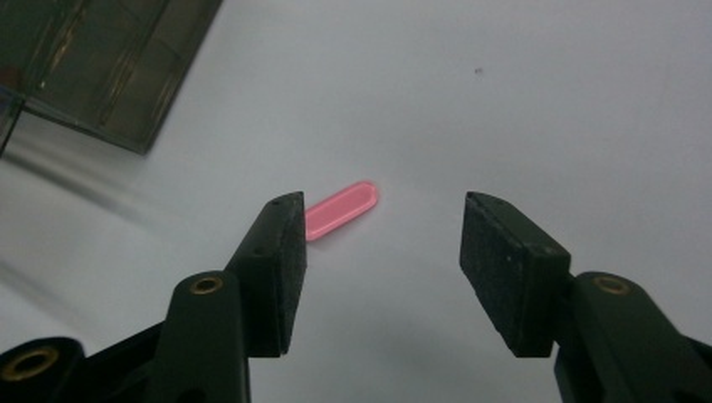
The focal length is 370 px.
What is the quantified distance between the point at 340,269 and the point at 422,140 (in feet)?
0.256

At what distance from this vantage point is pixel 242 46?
0.751 feet

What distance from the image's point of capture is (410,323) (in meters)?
0.170

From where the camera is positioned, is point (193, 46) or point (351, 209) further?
point (193, 46)

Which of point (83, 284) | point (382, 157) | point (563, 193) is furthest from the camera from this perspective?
point (83, 284)

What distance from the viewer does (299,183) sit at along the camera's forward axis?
199 mm

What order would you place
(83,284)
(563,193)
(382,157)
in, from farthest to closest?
(83,284) > (382,157) > (563,193)

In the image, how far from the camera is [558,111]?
17.6 cm

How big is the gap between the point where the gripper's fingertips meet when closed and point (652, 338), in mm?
69

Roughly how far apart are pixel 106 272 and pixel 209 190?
8.0 cm

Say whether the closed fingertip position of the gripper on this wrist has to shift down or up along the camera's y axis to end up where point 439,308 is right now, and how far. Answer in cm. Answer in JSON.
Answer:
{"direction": "down", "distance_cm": 4.3}

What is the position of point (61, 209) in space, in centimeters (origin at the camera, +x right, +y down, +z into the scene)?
(-19.1, 0.5, 23.5)

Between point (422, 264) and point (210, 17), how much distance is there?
0.677 feet

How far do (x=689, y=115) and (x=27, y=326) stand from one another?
372mm

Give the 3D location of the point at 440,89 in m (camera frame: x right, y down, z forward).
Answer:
(0.045, -0.059, 0.192)

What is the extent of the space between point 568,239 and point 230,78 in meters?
0.206

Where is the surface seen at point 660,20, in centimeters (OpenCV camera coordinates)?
(14.7, -8.7, 17.5)

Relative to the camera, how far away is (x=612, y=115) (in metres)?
0.170

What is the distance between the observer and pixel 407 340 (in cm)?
16.9

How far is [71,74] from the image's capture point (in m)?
0.173

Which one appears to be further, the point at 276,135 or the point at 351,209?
the point at 276,135

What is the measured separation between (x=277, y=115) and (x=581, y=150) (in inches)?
6.25

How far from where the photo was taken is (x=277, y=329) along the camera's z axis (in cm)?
7.1

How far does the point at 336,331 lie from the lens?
0.177 meters

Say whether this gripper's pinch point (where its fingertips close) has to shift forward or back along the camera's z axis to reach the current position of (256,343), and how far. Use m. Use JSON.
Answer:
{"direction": "back", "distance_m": 0.041}

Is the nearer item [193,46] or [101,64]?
[101,64]

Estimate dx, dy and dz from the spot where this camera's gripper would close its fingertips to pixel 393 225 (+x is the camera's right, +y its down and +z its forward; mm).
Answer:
(10, 6, 70)
